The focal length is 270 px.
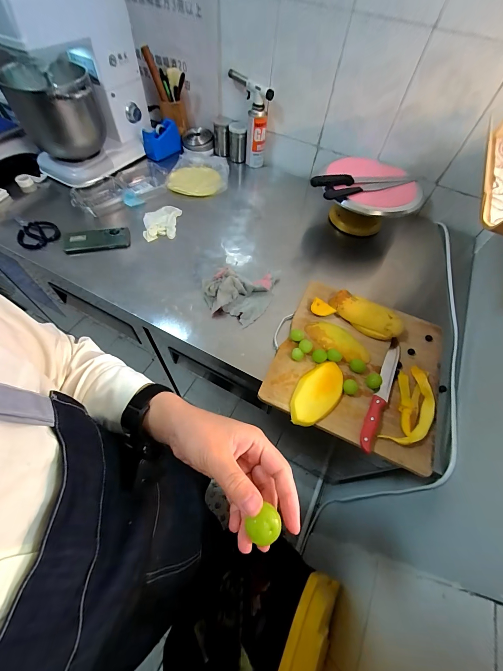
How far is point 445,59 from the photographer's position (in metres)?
0.630

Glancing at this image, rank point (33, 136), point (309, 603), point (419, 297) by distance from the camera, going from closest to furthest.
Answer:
point (309, 603), point (33, 136), point (419, 297)

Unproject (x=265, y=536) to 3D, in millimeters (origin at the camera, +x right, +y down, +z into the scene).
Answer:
(10, 145, 194)

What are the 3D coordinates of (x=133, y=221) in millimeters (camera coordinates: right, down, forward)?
(-384, -370, 878)

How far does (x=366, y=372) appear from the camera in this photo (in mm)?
572

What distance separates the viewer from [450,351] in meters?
0.622

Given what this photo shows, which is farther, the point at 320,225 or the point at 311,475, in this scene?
the point at 311,475

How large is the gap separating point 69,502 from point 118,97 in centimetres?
111.9

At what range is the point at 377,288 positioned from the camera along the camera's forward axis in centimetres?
114.9

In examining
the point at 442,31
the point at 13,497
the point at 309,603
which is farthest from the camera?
the point at 442,31

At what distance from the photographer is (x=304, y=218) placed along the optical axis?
931 mm

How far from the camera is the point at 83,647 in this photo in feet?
0.591

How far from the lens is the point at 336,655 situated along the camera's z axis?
55.9cm

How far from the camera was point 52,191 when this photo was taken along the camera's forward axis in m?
0.895

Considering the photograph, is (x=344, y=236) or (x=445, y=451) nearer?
(x=445, y=451)

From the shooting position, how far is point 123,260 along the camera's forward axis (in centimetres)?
73.5

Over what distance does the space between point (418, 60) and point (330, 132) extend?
264 millimetres

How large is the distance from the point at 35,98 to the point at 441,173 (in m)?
1.105

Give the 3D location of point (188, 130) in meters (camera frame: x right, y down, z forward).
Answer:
(-0.241, -0.784, 1.027)

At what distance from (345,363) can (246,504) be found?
0.439 metres

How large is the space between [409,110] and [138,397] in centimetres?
98.3

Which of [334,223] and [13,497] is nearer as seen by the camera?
[13,497]

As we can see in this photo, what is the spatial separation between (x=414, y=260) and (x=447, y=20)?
0.642 meters
